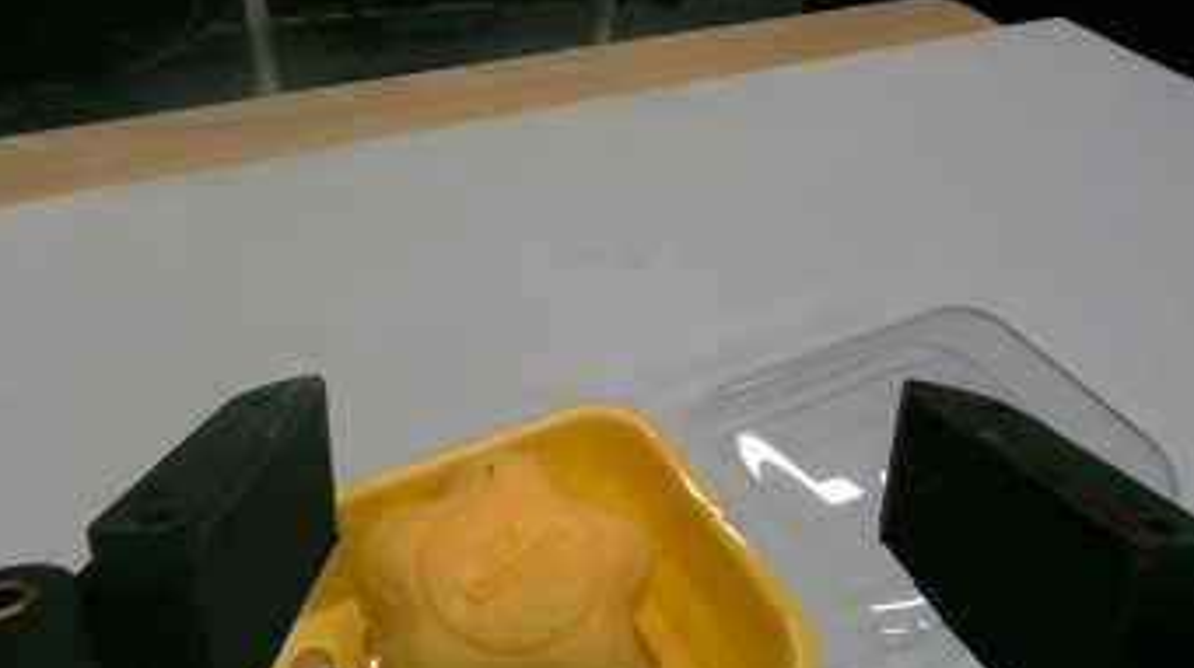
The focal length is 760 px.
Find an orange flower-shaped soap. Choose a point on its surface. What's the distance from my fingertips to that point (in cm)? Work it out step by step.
Where the fingertips would meet: pixel (600, 432), depth ~ 11.4 cm
Orange flower-shaped soap: pixel (505, 589), depth ~ 15.3 cm
Ahead = object depth - fingertip depth = 15.3 - 11.4 = 3.9 cm
Right of the fingertips ~ -1.6 cm
Down from the fingertips ~ 3.4 cm
Total distance = sqrt(ahead**2 + right**2 + down**2) = sqrt(3.9**2 + (-1.6)**2 + 3.4**2) = 5.4 cm
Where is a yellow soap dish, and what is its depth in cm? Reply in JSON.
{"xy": [747, 652], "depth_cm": 17.0}
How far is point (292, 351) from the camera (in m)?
0.254
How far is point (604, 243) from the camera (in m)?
0.306
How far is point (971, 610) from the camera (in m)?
0.080
